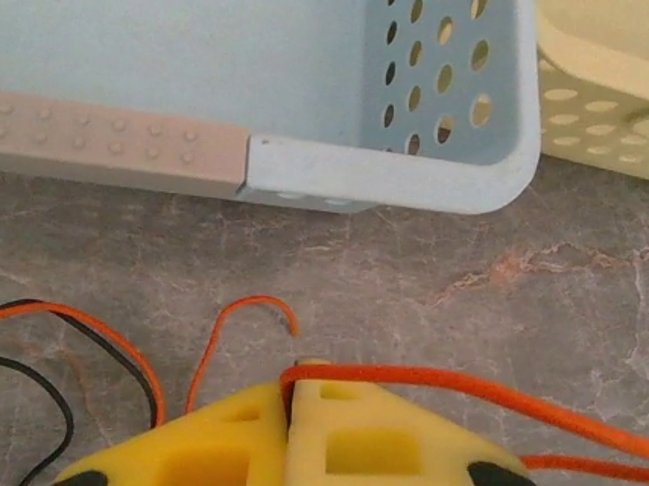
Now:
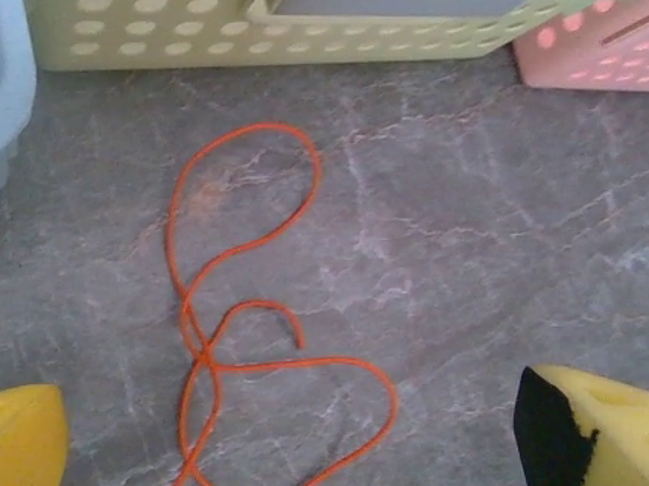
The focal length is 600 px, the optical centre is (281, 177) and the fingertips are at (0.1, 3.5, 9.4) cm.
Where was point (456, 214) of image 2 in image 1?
out of view
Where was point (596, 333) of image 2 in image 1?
out of view
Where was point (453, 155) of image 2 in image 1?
out of view
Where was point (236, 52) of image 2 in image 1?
[574, 147]
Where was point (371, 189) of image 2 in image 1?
out of view
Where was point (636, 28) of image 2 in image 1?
out of view
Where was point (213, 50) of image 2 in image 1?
[557, 141]
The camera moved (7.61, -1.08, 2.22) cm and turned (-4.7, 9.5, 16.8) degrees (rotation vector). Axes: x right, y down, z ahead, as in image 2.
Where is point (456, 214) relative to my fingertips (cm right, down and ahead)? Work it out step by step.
Same point in image 1: out of view, so can't triangulate
Depth by eye ≈ 24.7 cm
Right of the camera = (x - centre x) × depth / focal length = (456 - 281) × 24.7 / 600 = 7.2 cm
Down from the camera = (y - centre y) × depth / focal length = (214 - 177) × 24.7 / 600 = 1.5 cm
From the fingertips = (right, down, depth) - fingertips = (7.2, 1.5, 24.7) - (0.1, 3.5, 9.4) = (7.1, -2.0, 15.3) cm
Between the fingers? no
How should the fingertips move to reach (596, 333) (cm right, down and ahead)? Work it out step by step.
Same point in image 1: out of view, so can't triangulate
Depth by eye ≈ 25.8 cm
Right of the camera ≈ 13.7 cm
Down from the camera ≈ 6.8 cm
From the fingertips = (right, down, depth) - fingertips = (13.7, 6.8, 25.8) - (0.1, 3.5, 9.4) = (13.6, 3.3, 16.4) cm
Between the fingers? no
